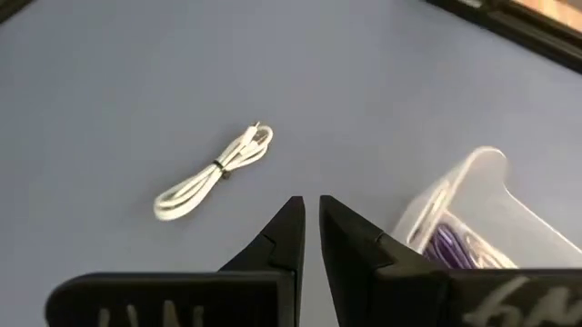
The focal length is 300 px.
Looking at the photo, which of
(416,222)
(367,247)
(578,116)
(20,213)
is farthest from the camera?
(578,116)

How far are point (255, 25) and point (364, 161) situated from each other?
0.179 metres

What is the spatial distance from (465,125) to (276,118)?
0.671ft

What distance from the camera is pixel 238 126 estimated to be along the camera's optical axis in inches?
10.10

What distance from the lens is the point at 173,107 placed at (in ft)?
0.822

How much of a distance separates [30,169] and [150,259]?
0.108m

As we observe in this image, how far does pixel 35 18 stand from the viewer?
0.845ft

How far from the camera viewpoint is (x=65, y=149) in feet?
0.717

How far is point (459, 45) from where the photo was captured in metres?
0.367

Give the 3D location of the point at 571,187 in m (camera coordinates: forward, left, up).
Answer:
(0.312, -0.300, -0.027)

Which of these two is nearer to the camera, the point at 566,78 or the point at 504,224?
the point at 504,224

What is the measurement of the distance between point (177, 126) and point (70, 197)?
0.091 m

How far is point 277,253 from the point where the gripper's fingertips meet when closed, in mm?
48

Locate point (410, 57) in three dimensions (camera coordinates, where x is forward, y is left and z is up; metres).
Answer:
(0.338, -0.139, 0.120)

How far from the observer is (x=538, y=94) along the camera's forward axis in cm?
36.2

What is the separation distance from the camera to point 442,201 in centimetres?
25.7

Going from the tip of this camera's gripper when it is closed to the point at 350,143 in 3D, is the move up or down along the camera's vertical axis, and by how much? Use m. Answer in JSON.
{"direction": "up", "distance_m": 0.036}

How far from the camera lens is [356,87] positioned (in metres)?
0.303

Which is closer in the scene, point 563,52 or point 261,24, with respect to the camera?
point 261,24

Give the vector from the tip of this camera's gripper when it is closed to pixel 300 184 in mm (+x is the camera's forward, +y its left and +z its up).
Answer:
(138, 1, -1)

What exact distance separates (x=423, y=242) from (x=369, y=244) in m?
0.204

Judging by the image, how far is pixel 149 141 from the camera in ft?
0.770

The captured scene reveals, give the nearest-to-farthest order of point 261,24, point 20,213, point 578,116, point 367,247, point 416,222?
1. point 367,247
2. point 20,213
3. point 416,222
4. point 261,24
5. point 578,116

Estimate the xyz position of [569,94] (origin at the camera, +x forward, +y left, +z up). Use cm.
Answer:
(37.4, -35.7, 8.6)

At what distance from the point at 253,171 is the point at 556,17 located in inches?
18.92

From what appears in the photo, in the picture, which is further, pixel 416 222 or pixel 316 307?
pixel 416 222

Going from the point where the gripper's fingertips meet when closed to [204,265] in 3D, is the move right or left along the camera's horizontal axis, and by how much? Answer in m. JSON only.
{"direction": "left", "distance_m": 0.070}
